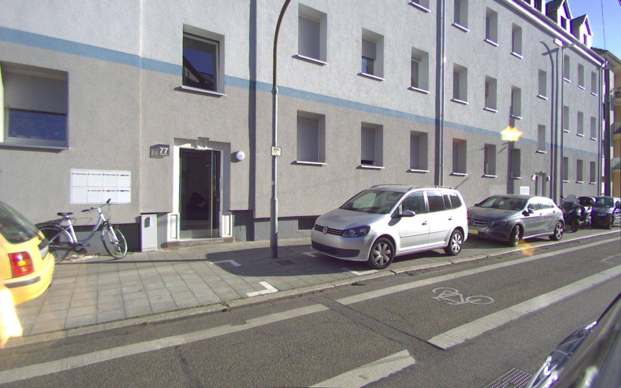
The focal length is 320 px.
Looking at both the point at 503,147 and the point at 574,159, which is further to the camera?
the point at 574,159

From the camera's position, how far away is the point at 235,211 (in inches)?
338

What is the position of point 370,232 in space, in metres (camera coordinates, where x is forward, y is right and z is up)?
(6.19, 1.24, -0.78)

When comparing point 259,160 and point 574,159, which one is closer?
point 259,160

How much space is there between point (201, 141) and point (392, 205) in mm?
4890

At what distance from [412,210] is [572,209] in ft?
35.0

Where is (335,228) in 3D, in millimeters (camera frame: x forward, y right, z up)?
(6523, 592, -736)

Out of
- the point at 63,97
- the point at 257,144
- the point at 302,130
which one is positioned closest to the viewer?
the point at 63,97

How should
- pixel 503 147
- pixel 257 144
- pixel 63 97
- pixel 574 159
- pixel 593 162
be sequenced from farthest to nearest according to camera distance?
pixel 593 162 > pixel 574 159 > pixel 503 147 > pixel 257 144 > pixel 63 97

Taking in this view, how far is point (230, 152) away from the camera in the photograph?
27.7 ft

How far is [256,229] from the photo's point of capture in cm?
885

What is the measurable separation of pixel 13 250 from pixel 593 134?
100ft

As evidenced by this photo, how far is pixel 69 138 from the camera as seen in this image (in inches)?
255

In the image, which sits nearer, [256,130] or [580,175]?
[256,130]

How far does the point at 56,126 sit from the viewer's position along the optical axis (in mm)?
6803

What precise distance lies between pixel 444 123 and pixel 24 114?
13177mm

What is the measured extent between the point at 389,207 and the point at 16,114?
25.8 feet

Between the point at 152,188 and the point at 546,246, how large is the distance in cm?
1096

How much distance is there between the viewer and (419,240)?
22.9 feet

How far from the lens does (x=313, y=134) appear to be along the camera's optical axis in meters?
10.2

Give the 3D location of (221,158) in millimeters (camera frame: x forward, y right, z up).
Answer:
(8578, -2271, 807)

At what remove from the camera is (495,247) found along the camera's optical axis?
8.87 metres

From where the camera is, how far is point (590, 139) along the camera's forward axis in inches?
873
